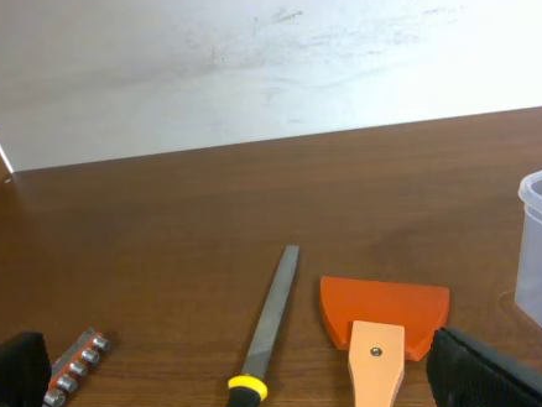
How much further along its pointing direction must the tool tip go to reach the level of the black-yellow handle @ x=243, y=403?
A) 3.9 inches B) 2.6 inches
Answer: A
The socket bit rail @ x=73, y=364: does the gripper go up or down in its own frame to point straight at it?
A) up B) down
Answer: B
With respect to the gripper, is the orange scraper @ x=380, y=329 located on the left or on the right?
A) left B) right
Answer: B
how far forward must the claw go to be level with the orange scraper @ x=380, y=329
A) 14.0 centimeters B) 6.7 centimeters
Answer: A
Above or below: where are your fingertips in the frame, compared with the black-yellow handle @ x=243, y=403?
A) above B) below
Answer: A
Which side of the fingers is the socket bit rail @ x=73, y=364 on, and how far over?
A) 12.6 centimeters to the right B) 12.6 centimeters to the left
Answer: B
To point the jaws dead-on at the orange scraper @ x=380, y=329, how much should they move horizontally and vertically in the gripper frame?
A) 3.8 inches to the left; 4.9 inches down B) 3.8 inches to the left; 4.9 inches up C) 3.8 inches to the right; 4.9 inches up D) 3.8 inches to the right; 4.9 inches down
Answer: D
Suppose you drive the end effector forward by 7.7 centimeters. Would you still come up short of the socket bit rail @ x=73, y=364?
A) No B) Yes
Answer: B
